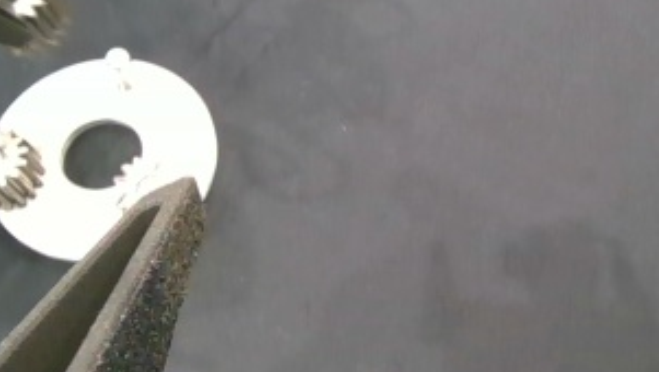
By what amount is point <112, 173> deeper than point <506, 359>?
62 millimetres

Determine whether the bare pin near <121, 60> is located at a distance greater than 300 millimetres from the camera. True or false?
true

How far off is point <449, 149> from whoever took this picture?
453 millimetres

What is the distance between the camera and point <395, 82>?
477 millimetres

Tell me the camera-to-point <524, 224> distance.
428 millimetres

